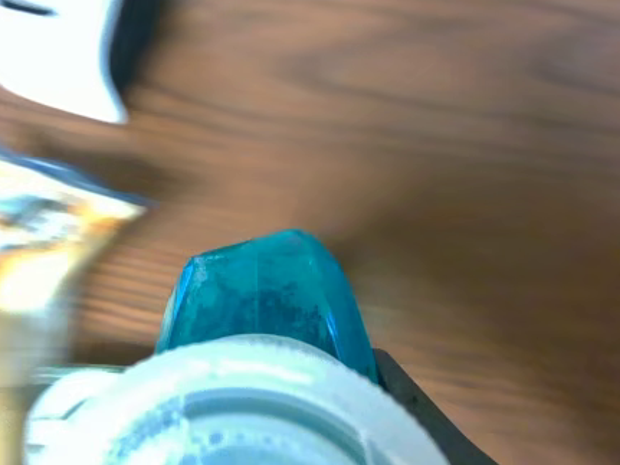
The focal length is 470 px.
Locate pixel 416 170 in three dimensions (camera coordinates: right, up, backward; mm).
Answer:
(55, 33, -257)

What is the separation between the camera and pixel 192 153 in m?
0.27

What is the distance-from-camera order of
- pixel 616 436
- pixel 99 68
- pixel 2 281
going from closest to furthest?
1. pixel 2 281
2. pixel 616 436
3. pixel 99 68

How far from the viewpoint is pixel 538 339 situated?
227 mm

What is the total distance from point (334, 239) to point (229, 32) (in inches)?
6.10

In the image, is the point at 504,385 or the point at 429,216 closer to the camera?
the point at 504,385

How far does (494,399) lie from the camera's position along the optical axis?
22.0 cm

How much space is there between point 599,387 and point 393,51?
0.20 metres

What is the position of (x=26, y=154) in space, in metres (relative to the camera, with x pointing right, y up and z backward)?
(-0.182, 0.050, -0.277)

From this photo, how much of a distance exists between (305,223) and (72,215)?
117 millimetres

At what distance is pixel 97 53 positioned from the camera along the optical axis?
22.9 cm

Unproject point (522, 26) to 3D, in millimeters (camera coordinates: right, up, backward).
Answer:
(119, 116, -280)

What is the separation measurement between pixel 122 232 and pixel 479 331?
19.3 centimetres

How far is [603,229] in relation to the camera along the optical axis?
0.24 metres

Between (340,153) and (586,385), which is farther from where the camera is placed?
(340,153)

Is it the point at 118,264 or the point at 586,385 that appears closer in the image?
the point at 586,385

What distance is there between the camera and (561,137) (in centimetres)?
25.7

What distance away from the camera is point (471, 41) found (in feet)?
0.92

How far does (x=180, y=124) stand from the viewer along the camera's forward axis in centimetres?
27.6

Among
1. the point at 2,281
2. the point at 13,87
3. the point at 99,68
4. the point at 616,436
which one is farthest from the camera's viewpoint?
the point at 13,87

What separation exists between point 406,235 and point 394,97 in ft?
0.27

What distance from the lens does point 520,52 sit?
275 mm

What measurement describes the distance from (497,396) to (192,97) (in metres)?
0.23
